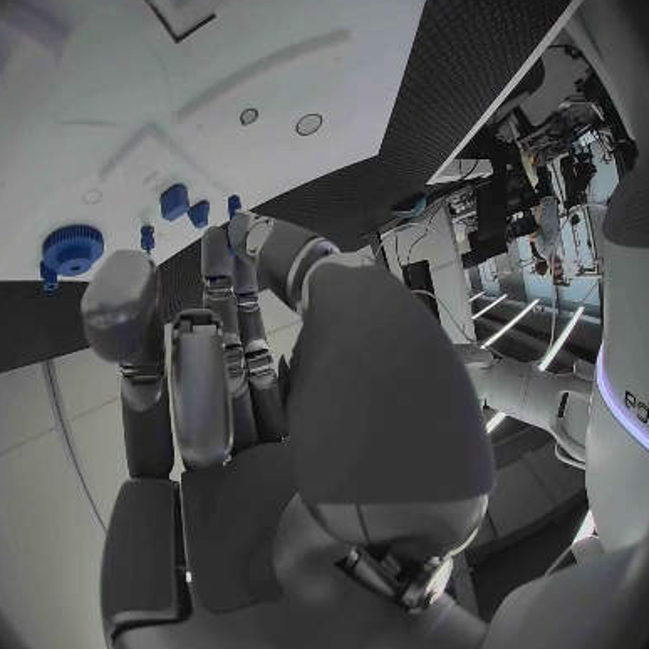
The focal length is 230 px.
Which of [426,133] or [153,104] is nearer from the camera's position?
[153,104]

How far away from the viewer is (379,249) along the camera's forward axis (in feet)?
2.964

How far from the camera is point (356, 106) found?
6.10 inches

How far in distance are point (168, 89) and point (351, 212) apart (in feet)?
1.505

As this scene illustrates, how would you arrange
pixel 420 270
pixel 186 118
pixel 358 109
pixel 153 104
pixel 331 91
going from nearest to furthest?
pixel 153 104 < pixel 186 118 < pixel 331 91 < pixel 358 109 < pixel 420 270

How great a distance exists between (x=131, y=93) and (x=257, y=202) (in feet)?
0.642

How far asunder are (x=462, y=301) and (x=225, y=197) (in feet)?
5.013

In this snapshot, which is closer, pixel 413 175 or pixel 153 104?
pixel 153 104

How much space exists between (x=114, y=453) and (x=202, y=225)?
1497 mm

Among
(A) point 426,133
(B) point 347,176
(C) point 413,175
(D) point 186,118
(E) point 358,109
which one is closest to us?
(D) point 186,118

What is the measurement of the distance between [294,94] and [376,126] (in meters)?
0.110

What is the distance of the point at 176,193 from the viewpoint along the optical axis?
147 millimetres

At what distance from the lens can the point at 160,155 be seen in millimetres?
111

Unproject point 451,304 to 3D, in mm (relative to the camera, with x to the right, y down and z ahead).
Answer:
(834, -96, 1351)

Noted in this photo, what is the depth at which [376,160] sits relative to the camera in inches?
10.91

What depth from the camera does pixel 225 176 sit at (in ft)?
0.579

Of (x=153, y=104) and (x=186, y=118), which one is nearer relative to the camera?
(x=153, y=104)

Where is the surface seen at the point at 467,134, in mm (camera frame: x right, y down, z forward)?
(229, -229, 265)

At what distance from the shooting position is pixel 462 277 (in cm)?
132.2

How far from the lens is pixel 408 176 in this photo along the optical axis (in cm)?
38.5

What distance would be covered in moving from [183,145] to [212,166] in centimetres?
3.8

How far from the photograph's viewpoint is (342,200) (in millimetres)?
397

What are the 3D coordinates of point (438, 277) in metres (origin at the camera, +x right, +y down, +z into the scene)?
(0.739, -0.233, 1.349)
